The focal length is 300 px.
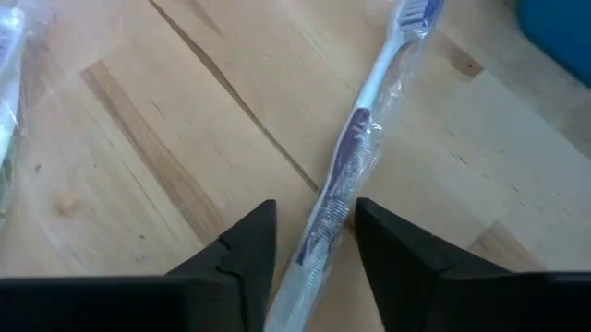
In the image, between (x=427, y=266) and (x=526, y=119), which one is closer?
(x=427, y=266)

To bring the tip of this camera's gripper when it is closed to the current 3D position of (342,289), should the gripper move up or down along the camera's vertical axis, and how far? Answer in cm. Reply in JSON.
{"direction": "down", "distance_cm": 2.0}

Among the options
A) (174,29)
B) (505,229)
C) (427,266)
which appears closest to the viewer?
(427,266)

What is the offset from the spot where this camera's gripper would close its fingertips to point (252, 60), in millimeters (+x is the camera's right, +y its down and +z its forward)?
(-26, -57, 2)

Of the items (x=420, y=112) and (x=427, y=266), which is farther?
(x=420, y=112)

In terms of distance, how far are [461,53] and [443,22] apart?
0.047 feet

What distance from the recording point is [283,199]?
9.6 cm

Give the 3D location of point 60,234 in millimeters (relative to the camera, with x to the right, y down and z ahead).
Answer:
(-74, 22, 94)

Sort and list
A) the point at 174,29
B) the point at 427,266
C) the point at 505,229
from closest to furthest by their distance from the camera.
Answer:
the point at 427,266 → the point at 505,229 → the point at 174,29

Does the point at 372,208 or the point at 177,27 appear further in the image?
the point at 177,27

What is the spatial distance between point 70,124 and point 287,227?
8.6 cm

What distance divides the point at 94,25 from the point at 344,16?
97mm

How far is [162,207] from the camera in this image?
0.099m

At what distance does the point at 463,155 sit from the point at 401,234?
1.62 inches

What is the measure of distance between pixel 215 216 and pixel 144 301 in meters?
0.063

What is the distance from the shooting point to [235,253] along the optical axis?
0.222 feet

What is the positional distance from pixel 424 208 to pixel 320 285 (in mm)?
40

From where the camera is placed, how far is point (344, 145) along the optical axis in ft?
0.327

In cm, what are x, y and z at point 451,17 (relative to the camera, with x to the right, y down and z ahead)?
(5.9, -5.6, 11.3)

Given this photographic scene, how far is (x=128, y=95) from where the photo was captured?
0.109m

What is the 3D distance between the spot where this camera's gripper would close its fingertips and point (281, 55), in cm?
6.1

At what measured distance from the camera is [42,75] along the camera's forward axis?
11.1cm

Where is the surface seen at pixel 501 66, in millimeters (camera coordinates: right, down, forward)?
(74, -35, 107)

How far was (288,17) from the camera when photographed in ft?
0.377

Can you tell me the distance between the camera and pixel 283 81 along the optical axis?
0.109m

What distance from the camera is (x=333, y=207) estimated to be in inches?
3.76

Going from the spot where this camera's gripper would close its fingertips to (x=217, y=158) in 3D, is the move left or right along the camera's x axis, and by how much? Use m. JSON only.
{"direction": "left", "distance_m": 0.037}
